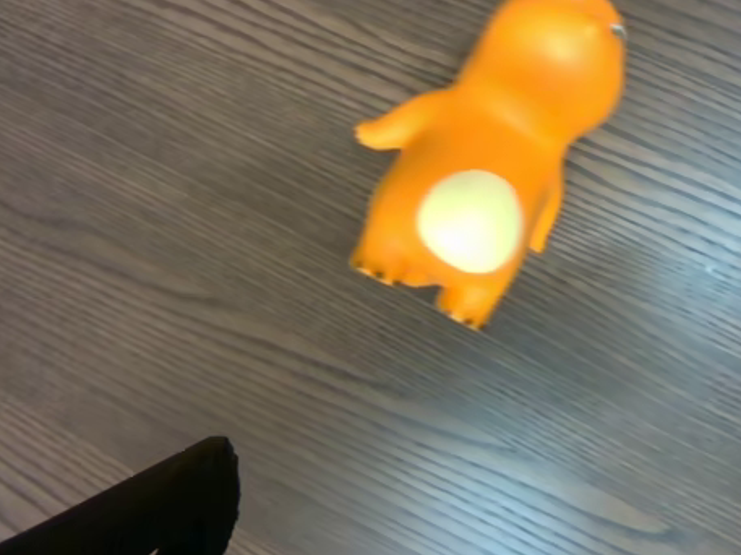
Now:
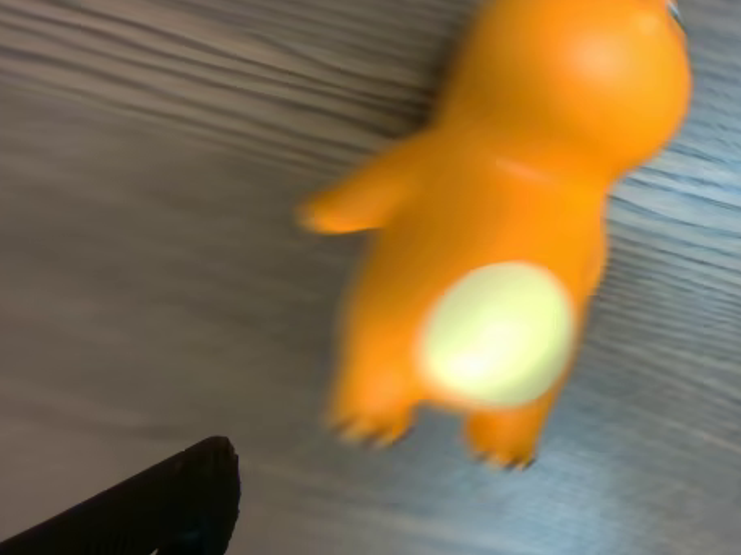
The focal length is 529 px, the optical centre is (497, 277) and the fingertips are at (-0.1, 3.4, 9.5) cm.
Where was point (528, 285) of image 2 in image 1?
[494, 188]
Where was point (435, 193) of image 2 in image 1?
[444, 125]
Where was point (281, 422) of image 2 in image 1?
[304, 305]
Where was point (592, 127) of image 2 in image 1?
[553, 93]
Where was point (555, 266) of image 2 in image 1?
[516, 183]
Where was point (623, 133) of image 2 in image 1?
[575, 103]
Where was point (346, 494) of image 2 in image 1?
[344, 368]
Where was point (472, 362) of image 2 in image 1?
[449, 236]
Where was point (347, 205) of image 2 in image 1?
[385, 129]
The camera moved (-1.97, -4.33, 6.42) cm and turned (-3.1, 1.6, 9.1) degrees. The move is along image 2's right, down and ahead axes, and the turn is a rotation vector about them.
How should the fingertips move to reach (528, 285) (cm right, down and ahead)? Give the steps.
Match in image 1: (494, 188)
Lens distortion: small
Corrected for the turn = (494, 188) rotated by (3.1, -1.6, -9.1) degrees = (463, 161)
Shift in y = 161 - 285 = -124 px
Pixels from centre = 161 - 277 = -116 px
Depth = (focal length * move down - pixels from centre * move ahead) / shift = (529 * (-4.33) - (-116) * 6.42) / (-124) = (-2290.57 - (-744.72)) / (-124) = -1545.85 / (-124) = 12.5 cm
Right of the camera = (x - centre x) * depth / focal length = (528 - 497) * 12.5 / 529 = 0.7 cm
Down from the camera = (y - centre y) * depth / focal length = (285 - 277) * 12.5 / 529 = 0.2 cm
From the fingertips = (right, down, depth) - fingertips = (0.7, 0.2, 12.5) - (-0.1, 3.4, 9.5) = (0.8, -3.2, 3.0) cm
Is that point where the fingertips would close? no
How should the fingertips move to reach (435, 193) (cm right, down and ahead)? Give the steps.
Match in image 1: (444, 125)
Lens distortion: small
Corrected for the turn = (444, 125) rotated by (3.1, -1.6, -9.1) degrees = (402, 105)
Shift in y = 105 - 193 = -88 px
Pixels from centre = 105 - 277 = -172 px
Depth = (focal length * move down - pixels from centre * move ahead) / shift = (529 * (-4.33) - (-172) * 6.42) / (-88) = (-2290.57 - (-1104.24)) / (-88) = -1186.33 / (-88) = 13.5 cm
Right of the camera = (x - centre x) * depth / focal length = (435 - 497) * 13.5 / 529 = -1.6 cm
Down from the camera = (y - centre y) * depth / focal length = (193 - 277) * 13.5 / 529 = -2.1 cm
From the fingertips = (right, down, depth) - fingertips = (-1.6, -2.1, 13.5) - (-0.1, 3.4, 9.5) = (-1.5, -5.5, 4.0) cm
Is that point where the fingertips would close? no
